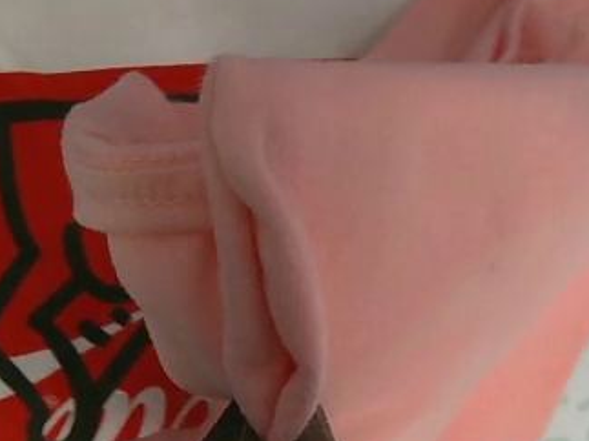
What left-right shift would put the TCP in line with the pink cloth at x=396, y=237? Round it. Right by 0.03m
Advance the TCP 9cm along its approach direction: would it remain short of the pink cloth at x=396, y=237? No
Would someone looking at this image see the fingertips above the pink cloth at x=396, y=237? No
